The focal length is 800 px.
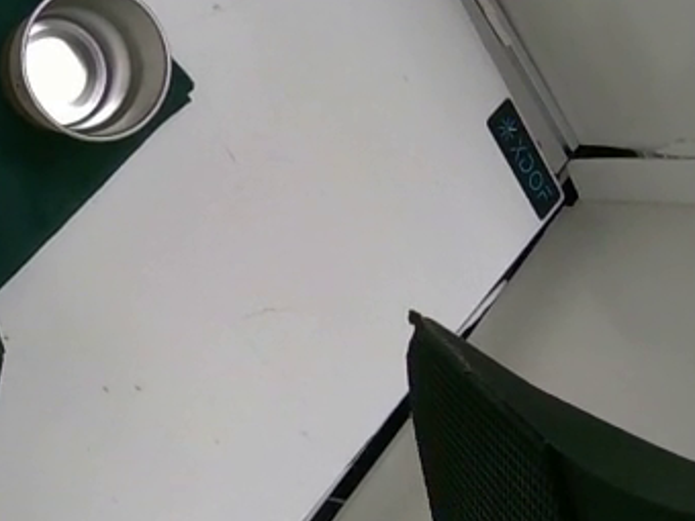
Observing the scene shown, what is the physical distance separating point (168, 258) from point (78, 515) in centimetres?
17.4

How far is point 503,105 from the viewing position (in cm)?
68.3

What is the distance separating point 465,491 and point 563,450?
2.9 cm

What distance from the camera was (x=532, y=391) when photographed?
0.363 feet

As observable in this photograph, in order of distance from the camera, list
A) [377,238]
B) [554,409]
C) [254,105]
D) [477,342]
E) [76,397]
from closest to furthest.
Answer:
[554,409] < [76,397] < [254,105] < [377,238] < [477,342]

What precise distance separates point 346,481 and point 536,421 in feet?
1.921

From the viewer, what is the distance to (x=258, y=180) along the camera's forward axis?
0.548 meters

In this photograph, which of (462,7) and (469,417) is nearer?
(469,417)

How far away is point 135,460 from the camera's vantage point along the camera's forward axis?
1.690ft

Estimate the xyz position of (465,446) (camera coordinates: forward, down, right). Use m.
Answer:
(0.114, 0.026, 0.016)

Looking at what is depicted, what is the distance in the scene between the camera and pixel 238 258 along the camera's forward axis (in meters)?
0.545

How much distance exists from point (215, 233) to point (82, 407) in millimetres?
142

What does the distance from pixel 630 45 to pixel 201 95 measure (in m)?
0.336

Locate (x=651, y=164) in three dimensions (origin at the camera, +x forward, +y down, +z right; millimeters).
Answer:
(705, -81, 251)

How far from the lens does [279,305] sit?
1.871 ft

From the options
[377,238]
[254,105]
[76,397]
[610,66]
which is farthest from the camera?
[610,66]

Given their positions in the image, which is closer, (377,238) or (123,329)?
(123,329)

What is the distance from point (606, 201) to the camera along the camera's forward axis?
0.768 m

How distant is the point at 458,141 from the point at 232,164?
8.22 inches

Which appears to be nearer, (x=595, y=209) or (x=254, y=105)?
(x=254, y=105)

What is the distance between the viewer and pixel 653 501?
71mm

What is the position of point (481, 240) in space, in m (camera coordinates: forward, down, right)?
(0.684, -0.017, 0.109)

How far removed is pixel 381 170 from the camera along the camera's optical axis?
2.011 ft
